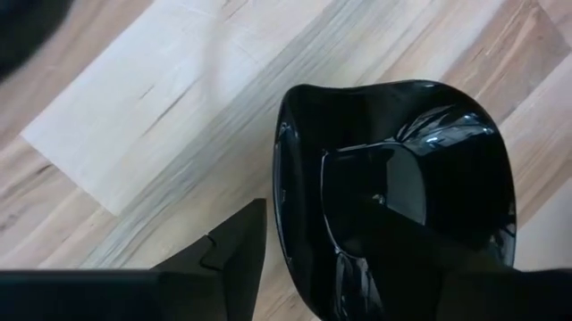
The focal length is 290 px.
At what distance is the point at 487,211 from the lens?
10.1cm

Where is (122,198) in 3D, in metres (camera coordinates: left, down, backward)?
(0.061, 0.013, -0.107)

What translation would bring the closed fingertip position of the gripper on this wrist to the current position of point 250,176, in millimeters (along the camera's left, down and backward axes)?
(25, -14, -3)

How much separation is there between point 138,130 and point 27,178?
42 mm

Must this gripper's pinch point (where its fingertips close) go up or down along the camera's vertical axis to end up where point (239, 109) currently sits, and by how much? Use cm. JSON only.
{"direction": "up", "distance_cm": 3.9}

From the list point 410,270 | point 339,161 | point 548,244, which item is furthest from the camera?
point 548,244

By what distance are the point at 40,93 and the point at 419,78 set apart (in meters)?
0.14

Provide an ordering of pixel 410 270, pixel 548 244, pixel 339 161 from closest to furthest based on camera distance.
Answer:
pixel 410 270 < pixel 339 161 < pixel 548 244

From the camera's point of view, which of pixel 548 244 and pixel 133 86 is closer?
pixel 133 86

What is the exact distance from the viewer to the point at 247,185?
113 mm

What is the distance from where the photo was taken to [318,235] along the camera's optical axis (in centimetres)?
9.5

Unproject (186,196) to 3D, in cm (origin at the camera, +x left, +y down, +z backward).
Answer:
(3.9, 1.3, -11.0)

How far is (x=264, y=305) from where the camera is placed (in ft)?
0.39

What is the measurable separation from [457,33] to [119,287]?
0.459 ft

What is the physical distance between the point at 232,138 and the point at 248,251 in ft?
0.16

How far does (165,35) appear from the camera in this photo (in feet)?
0.34

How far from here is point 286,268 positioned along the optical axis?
0.391 ft

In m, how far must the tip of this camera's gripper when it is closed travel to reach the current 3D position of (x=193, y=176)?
0.05

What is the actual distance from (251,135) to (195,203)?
34 mm

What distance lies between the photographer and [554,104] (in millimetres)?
127

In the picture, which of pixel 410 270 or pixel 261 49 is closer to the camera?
pixel 410 270

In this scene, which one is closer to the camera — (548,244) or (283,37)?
(283,37)

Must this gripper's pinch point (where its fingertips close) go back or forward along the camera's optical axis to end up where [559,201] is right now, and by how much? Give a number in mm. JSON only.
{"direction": "forward", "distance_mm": 23}

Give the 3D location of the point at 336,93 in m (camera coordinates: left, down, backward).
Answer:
(-0.015, -0.022, -0.090)

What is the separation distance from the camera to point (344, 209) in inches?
3.82

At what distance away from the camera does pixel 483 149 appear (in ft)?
0.32

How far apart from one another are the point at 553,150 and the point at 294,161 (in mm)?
125
